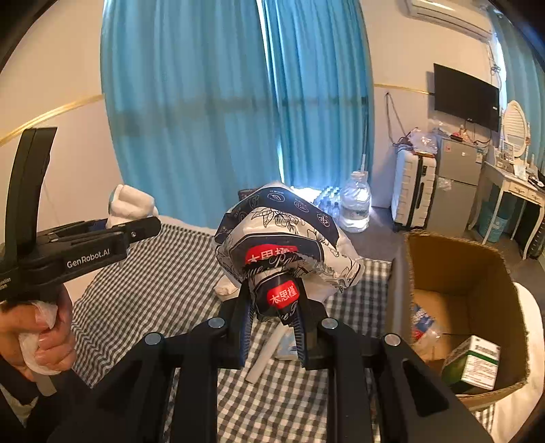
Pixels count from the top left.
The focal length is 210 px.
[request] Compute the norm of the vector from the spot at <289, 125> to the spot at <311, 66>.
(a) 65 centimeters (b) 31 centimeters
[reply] a
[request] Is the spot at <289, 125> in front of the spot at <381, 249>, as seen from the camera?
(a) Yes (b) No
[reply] b
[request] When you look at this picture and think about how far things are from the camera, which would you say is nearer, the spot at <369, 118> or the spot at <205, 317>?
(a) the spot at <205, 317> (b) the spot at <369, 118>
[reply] a
